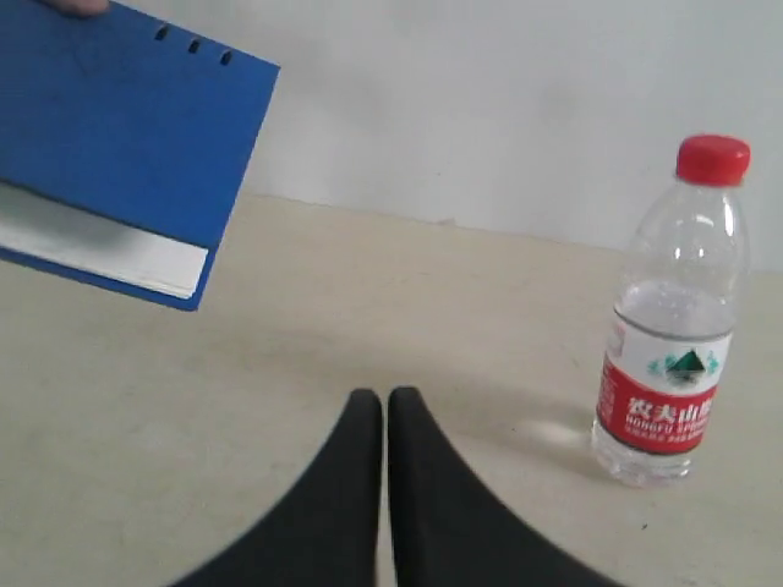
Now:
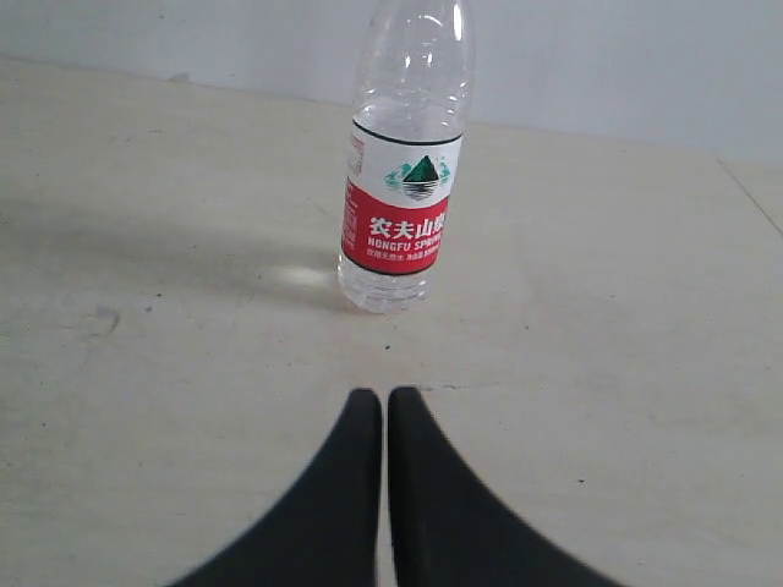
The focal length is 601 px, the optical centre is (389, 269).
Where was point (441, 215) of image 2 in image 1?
[708, 401]
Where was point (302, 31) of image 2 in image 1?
[561, 182]
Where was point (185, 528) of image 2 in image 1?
out of view
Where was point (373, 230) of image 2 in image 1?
[632, 409]
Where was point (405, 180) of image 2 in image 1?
[669, 369]
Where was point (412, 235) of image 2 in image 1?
[675, 419]
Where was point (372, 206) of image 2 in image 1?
[632, 387]
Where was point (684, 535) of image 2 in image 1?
out of view
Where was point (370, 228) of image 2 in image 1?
[628, 406]
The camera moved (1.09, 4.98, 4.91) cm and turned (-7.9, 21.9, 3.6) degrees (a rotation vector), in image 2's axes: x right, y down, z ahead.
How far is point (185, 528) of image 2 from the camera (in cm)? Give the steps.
Match in image 1: out of view, so can't triangulate
Depth by eye ≈ 26.8 cm
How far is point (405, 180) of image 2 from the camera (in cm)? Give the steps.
Match in image 1: (669, 369)
Lens distortion: small
With the camera's turn undone = (669, 369) rotated by (7.9, -21.9, -3.6) degrees = (422, 270)
Disparity in y = 270 − 180 = 90 px
Pixels from centre = 270 − 269 = 1 px
Depth = (focal length × move down − pixels from centre × move ahead) / disparity = (601 × 4.98 − 1 × 4.91) / 90 = (2992.98 − 4.91) / 90 = 2988.07 / 90 = 33.2 cm
